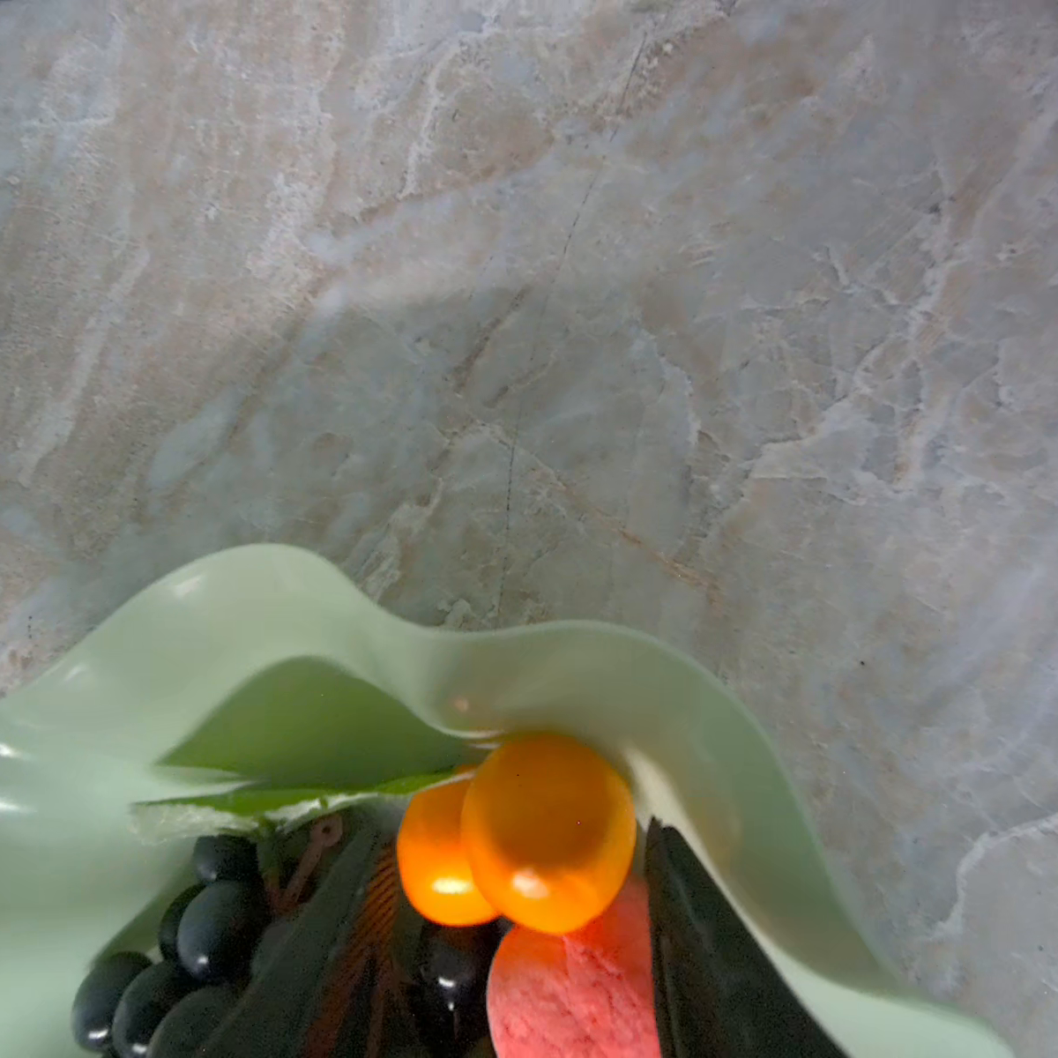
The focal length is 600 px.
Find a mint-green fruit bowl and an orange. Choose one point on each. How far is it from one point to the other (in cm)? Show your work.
Mint-green fruit bowl: pixel (116, 718), depth ~ 11.9 cm
Orange: pixel (446, 897), depth ~ 12.6 cm
Difference in the image plane ~ 7.6 cm
Depth difference = 12.6 - 11.9 = 0.7 cm
Straight-line distance = sqrt(difference in the image plane**2 + depth difference**2) = sqrt(7.6**2 + 0.7**2) = 7.6 cm
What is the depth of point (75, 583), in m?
0.182
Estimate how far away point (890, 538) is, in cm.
14.2
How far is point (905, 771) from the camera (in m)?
0.142
